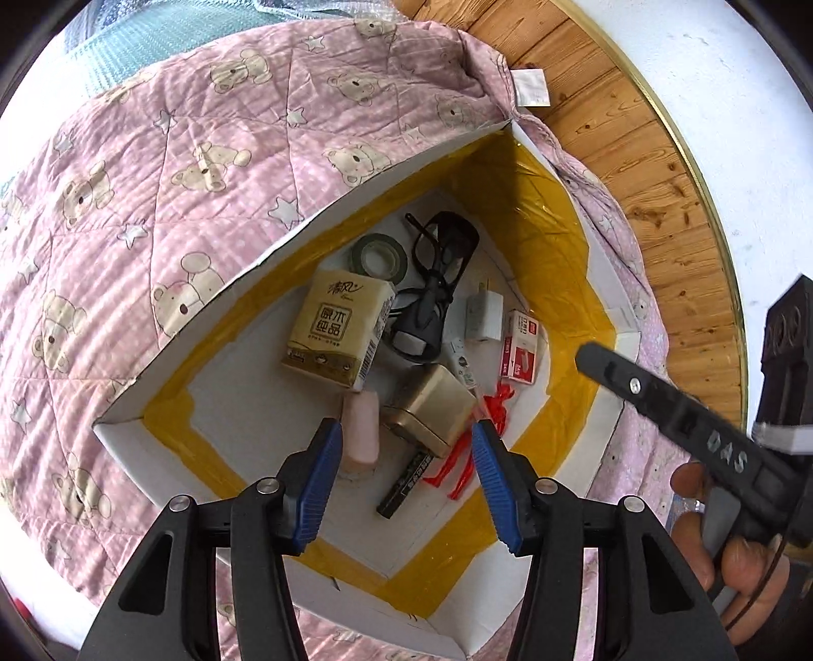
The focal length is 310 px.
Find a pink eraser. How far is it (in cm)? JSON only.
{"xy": [362, 432], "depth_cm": 19.1}
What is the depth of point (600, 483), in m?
0.376
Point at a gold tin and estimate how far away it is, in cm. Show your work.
Location: (432, 407)
Edge pixels: (409, 440), (453, 374)
Span in the image = √((453 − 409)² + (440 − 374)²) = 79 px
True span ≈ 5.4 cm
Depth = focal length × true span / span in the image = 310 × 5.4 / 79 = 21.2 cm
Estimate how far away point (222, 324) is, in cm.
13.1
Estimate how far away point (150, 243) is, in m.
0.165
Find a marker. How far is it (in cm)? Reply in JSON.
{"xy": [407, 483], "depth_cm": 22.5}
